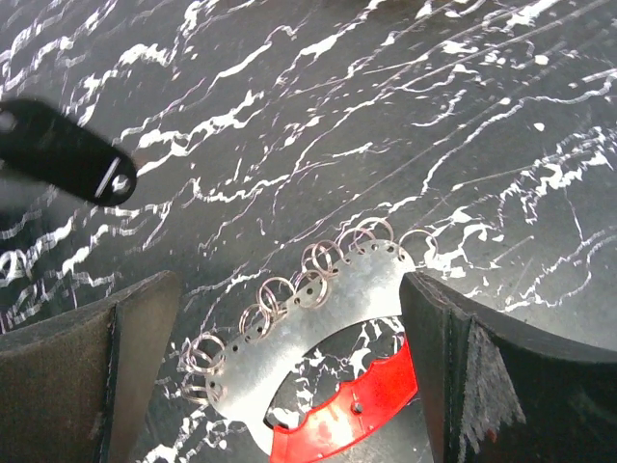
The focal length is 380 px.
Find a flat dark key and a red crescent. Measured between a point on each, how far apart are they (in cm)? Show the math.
Flat dark key: pixel (87, 164), depth ≈ 12.3 cm
Red crescent: pixel (358, 407), depth ≈ 20.9 cm
Gap in the image plane ≈ 15.5 cm
Depth gap = 20.9 - 12.3 = 8.6 cm
Straight-line distance = sqrt(gap in the image plane^2 + depth gap^2) = sqrt(15.5^2 + 8.6^2) = 17.7 cm
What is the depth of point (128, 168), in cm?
13.7
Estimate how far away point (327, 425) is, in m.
0.21
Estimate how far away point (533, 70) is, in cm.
23.9
